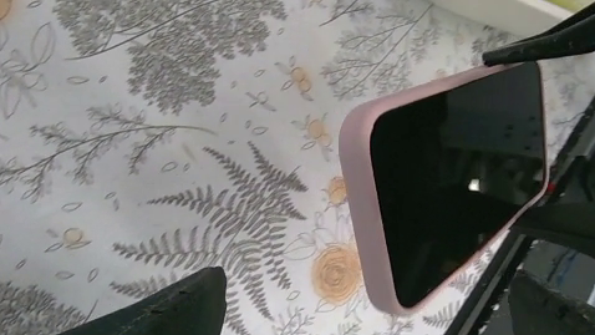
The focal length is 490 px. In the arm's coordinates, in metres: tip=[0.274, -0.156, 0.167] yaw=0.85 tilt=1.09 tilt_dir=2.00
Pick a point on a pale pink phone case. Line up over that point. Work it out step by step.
Pale pink phone case: at (357, 193)
Spot straight below the gripper: (194, 267)
Gap right in the image ≈ -0.003 m
Gap up in the image ≈ 0.026 m
Image right, in the arm's axes = (cos(yaw), sin(yaw)) = (cos(0.85), sin(0.85)) = (0.660, 0.751)
Image up, in the arm's axes = (-sin(yaw), cos(yaw)) = (-0.751, 0.660)
Move = gap right · image right + gap up · image up = -0.003 · (0.660, 0.751) + 0.026 · (-0.751, 0.660) = (-0.022, 0.015) m
New position = tip + move = (0.274, -0.156) + (-0.022, 0.015) = (0.252, -0.141) m
Distance to move = √((-0.022)² + 0.015²) = 0.027 m
Lined up to begin with (within 0.02 m)? 0.027 ≥ 0.02, so no
